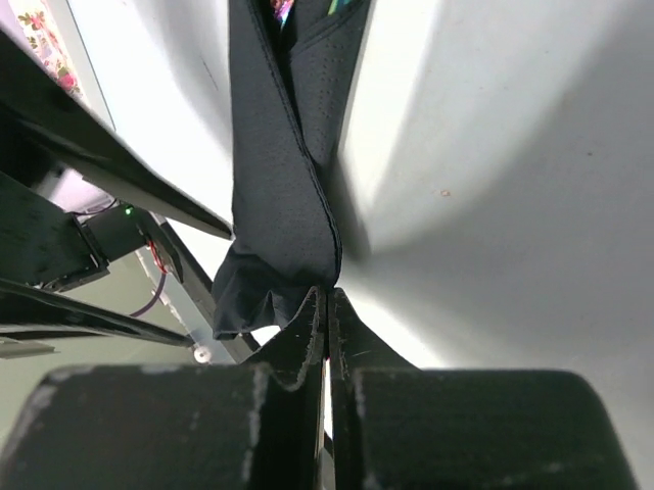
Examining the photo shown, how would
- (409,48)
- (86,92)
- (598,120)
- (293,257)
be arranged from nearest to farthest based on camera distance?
(598,120), (409,48), (293,257), (86,92)

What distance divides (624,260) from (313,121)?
3.35 inches

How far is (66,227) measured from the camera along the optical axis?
0.47m

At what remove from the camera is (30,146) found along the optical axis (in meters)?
0.15

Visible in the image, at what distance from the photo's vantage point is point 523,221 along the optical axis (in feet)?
0.27

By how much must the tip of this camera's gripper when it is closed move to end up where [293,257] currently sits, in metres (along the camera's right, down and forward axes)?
(-0.014, -0.013, 0.011)

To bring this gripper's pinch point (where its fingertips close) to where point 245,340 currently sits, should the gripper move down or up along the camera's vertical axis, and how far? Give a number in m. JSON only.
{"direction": "down", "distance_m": 0.079}

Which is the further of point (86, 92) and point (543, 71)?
point (86, 92)

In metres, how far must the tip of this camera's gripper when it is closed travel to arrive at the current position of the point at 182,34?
0.13

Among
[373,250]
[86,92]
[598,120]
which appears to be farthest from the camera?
[86,92]

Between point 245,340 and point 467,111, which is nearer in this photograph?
point 467,111

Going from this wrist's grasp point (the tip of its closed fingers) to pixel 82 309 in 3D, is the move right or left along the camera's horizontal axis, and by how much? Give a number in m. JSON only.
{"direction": "left", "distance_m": 0.092}

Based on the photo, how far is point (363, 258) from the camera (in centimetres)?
14.3

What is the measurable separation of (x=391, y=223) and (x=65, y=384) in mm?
97

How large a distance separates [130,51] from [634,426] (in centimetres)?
29.6

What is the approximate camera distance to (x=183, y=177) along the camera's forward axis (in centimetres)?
28.8

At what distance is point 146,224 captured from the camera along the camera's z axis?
1.673 ft

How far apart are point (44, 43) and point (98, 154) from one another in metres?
0.47

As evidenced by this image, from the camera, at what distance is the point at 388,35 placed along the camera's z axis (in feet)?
0.29

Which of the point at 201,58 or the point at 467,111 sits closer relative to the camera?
the point at 467,111

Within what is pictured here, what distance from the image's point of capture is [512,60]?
7.0 centimetres

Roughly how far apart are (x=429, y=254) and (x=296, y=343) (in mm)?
47

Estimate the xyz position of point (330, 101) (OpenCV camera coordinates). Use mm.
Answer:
(0, -40, 109)

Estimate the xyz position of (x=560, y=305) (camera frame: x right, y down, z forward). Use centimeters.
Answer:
(5.0, 1.3, 8.6)

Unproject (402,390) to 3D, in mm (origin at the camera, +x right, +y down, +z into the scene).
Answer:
(6, 12, 33)

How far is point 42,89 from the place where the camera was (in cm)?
13.6

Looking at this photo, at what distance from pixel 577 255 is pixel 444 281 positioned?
0.04m
